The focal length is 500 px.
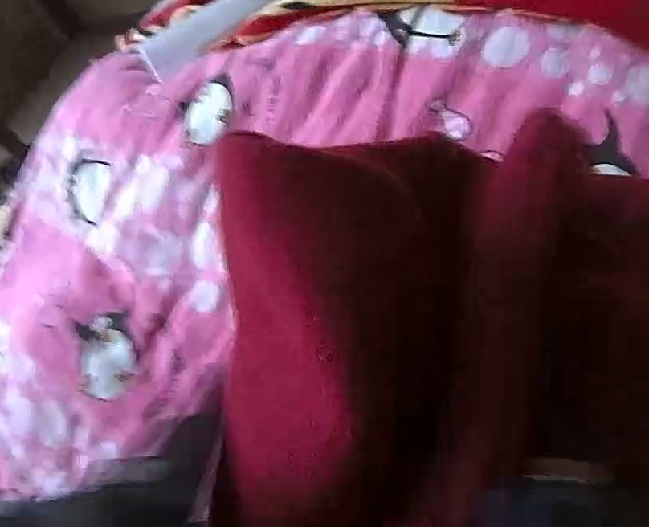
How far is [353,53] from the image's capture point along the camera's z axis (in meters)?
0.209

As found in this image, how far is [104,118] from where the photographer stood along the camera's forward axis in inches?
11.30

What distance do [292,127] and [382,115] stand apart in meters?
0.042

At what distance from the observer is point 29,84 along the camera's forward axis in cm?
182.0

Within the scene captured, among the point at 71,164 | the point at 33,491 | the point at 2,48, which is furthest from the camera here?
the point at 2,48

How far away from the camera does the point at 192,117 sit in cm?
24.4

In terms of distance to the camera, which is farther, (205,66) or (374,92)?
(205,66)

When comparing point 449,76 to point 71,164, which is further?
point 71,164

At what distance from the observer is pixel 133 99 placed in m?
0.279

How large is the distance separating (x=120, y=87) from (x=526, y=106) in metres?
0.250

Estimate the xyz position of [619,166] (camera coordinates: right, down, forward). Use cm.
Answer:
(10.4, -3.3, 15.0)

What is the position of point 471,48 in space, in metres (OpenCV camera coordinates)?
(0.061, -0.090, 0.188)

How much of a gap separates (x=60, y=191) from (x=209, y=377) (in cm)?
19.7

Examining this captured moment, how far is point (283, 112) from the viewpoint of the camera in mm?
215

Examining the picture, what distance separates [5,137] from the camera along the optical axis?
3.635 ft

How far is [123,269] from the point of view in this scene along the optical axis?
0.800 feet

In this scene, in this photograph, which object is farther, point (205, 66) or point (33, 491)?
point (205, 66)

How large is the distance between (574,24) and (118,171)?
0.841 ft

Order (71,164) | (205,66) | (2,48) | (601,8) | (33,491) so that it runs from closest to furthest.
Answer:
(601,8)
(33,491)
(205,66)
(71,164)
(2,48)

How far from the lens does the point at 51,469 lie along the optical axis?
0.209 metres

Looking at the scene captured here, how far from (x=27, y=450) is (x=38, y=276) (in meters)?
0.113

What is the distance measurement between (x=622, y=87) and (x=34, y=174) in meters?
0.382

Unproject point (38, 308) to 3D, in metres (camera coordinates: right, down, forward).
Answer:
(-0.164, 0.027, 0.249)
